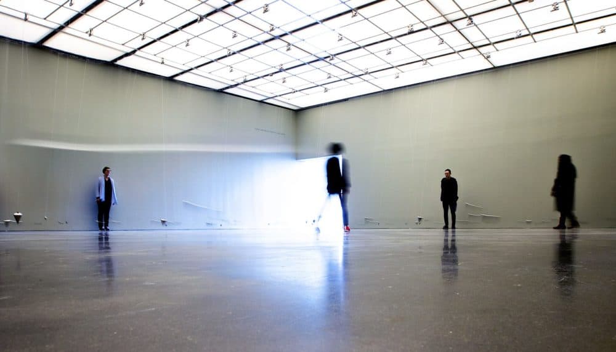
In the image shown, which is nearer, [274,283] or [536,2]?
[274,283]

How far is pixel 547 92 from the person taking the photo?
17.4 metres

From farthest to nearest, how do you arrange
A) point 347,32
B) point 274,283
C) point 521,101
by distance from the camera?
1. point 521,101
2. point 347,32
3. point 274,283

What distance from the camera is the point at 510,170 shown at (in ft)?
58.6

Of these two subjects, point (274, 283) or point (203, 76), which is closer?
point (274, 283)

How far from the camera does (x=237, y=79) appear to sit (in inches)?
790

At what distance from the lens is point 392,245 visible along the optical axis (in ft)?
13.4

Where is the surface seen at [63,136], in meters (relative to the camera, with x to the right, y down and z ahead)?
(-9.59, -1.54, 16.44)

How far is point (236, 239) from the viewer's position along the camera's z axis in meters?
6.09

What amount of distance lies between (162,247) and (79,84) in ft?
51.9

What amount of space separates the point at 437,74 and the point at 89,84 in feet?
50.0

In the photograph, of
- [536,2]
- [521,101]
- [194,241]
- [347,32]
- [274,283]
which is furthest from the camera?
[521,101]

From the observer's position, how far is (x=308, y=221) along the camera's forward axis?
84.0 ft

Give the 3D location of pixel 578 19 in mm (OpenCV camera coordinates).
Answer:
(8981, -5212, 13914)

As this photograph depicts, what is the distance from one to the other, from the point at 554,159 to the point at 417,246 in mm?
15885

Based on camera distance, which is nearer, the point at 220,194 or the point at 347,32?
the point at 347,32

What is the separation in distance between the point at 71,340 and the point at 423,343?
596 millimetres

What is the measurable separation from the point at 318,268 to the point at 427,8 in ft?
44.1

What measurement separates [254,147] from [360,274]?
2198 cm

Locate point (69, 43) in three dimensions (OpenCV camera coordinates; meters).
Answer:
(-8.87, -4.95, 15.59)

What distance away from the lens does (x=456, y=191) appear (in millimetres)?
16312

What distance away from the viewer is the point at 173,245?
4266 mm

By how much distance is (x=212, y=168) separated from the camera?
21312mm
